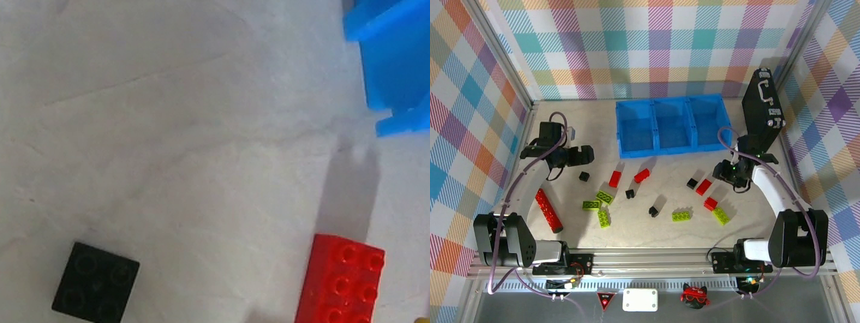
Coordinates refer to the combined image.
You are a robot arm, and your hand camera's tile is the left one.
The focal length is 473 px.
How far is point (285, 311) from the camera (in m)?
0.250
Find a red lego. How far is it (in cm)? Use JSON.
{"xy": [336, 303], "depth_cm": 23.4}
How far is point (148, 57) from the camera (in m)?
0.245
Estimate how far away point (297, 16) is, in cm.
26.7
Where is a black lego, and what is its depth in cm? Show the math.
Location: (96, 286)
Opposite edges: (84, 320), (107, 251)
Size in pixels = √((107 - 84)² + (320 - 251)²) = 73 px
Physical size ≈ 3.2 cm
Distance = focal length · physical size / size in pixels = 473 · 3.2 / 73 = 20.7 cm
